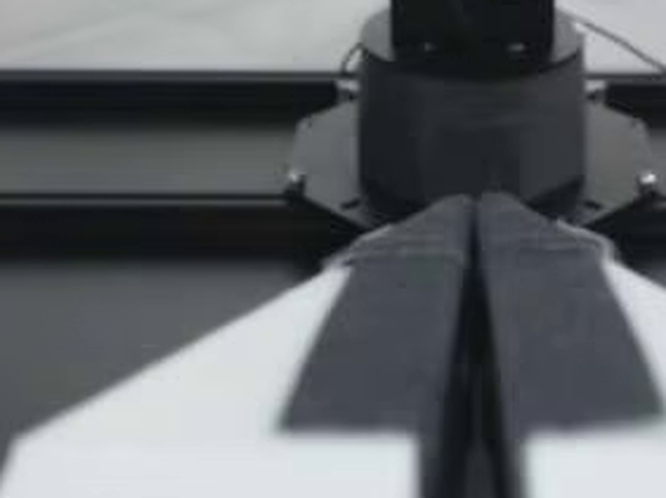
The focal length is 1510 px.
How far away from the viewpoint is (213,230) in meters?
0.759

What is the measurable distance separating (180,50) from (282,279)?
27.0 centimetres

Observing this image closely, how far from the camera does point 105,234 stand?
2.498 ft

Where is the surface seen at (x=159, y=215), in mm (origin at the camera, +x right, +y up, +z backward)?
(-85, 17, -757)

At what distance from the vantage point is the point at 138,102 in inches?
34.44

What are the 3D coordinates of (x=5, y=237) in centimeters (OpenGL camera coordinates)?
(-16.0, 0.6, -76.5)

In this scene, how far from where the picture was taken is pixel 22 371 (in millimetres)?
669

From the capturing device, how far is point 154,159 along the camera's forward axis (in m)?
0.815

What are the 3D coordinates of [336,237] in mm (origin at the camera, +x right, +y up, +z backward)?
(2, 6, -741)

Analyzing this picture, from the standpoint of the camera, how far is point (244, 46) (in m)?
0.943

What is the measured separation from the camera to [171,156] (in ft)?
2.683

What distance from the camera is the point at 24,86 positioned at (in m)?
0.874

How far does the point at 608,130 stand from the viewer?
0.795 meters
